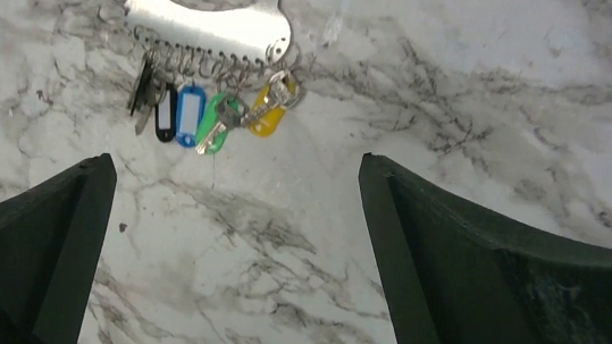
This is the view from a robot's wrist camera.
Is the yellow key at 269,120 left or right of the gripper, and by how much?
right by 1.9 cm
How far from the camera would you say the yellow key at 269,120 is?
approx. 32.0 cm
